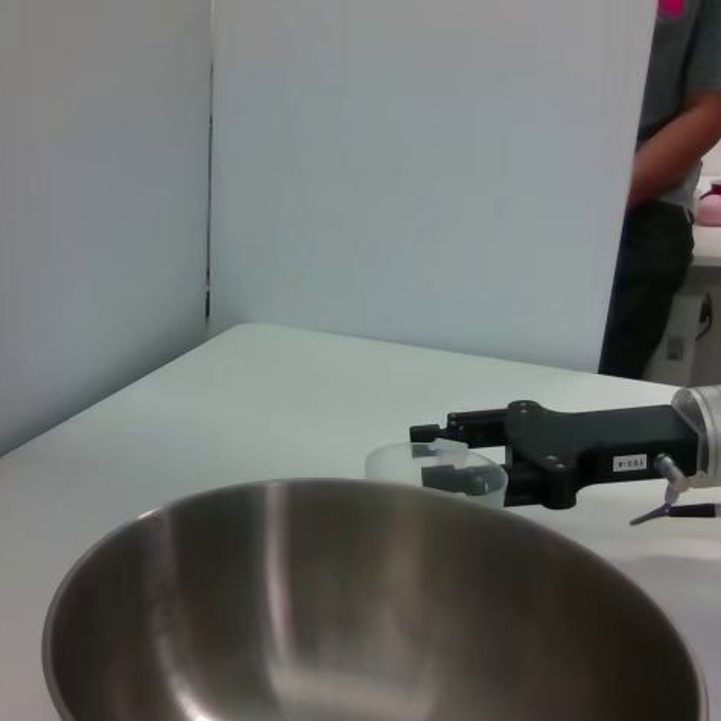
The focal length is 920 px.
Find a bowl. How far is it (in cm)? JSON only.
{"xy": [368, 607], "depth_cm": 41.5}
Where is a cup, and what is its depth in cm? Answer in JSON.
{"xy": [473, 484], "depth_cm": 47.9}
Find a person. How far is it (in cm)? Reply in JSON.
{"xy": [673, 183], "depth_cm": 148.9}
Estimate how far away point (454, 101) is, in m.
0.837
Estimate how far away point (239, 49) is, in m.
0.896
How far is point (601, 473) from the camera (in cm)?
49.9
